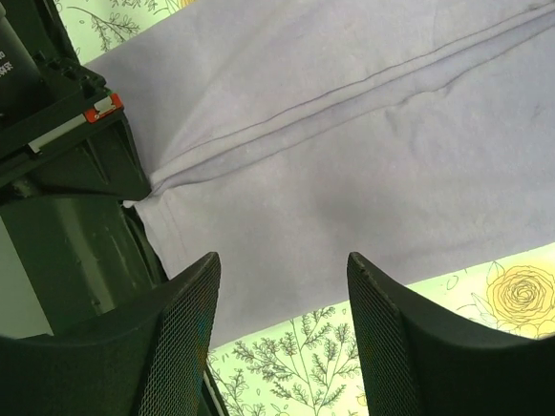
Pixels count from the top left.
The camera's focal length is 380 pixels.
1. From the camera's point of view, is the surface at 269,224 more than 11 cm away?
Yes.
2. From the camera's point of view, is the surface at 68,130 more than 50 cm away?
No.
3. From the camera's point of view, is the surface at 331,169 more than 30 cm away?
No.
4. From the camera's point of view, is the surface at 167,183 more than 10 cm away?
Yes.
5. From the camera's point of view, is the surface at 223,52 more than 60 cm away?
No.
